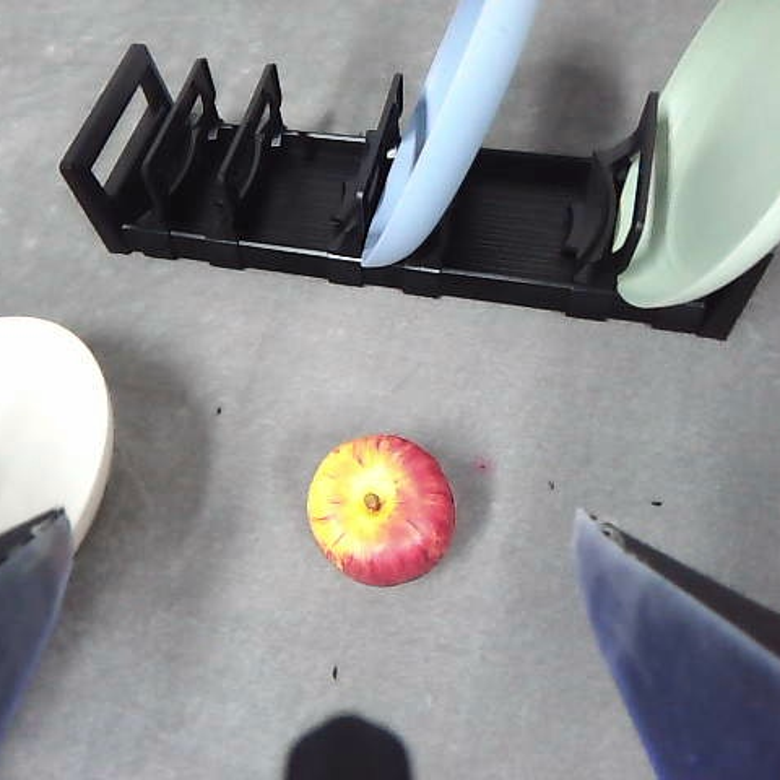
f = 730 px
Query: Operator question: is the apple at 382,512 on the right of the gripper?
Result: yes
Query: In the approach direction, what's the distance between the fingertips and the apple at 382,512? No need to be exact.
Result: 0.18m
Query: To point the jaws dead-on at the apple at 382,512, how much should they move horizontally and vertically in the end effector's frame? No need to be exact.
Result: right: 0.02m, then down: 0.10m
